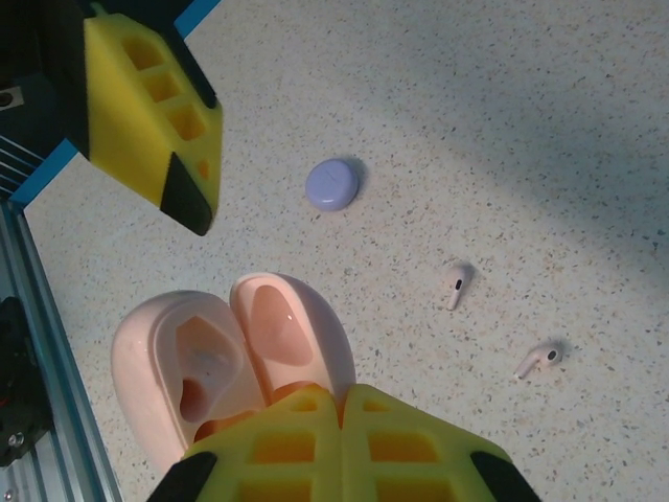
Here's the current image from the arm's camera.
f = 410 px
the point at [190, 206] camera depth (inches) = 5.0
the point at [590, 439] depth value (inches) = 9.6
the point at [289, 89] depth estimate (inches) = 17.9
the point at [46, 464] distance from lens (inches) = 15.9
